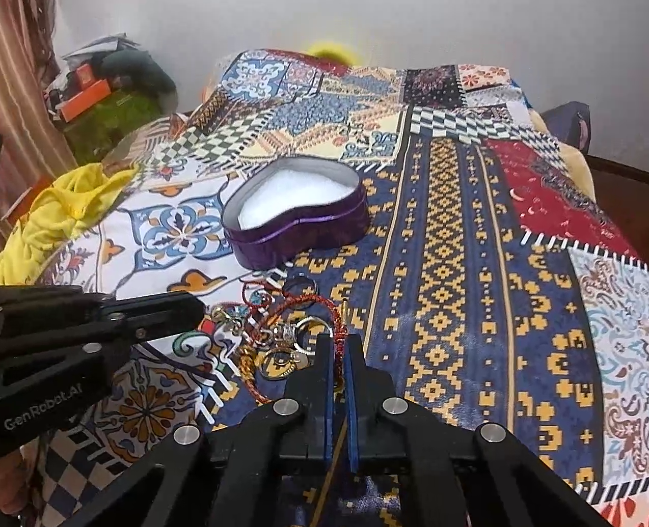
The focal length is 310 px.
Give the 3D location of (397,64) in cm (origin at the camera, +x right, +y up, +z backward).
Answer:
(32.2, 89.9, -119.3)

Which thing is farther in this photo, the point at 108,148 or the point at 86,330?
the point at 108,148

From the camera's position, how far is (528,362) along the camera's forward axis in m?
0.120

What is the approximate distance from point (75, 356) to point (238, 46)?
165.8 cm

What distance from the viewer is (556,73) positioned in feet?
3.102

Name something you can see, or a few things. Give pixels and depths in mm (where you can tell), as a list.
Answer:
- red cord (341, 333)
- tin (296, 221): 199 mm

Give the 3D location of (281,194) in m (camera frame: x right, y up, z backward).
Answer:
(-0.032, 0.053, -0.234)

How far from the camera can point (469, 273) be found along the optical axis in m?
0.167

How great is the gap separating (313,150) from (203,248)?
0.153m

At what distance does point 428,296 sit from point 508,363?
5.7 cm

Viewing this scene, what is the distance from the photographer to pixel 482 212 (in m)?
0.204

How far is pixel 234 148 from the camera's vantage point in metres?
0.339

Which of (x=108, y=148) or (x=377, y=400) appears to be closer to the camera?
(x=377, y=400)

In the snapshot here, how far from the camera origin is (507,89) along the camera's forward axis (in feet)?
1.689

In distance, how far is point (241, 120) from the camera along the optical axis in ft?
1.269

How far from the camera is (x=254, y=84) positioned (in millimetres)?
586

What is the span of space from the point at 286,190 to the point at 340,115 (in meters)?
0.164

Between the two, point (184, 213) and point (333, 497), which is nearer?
point (333, 497)
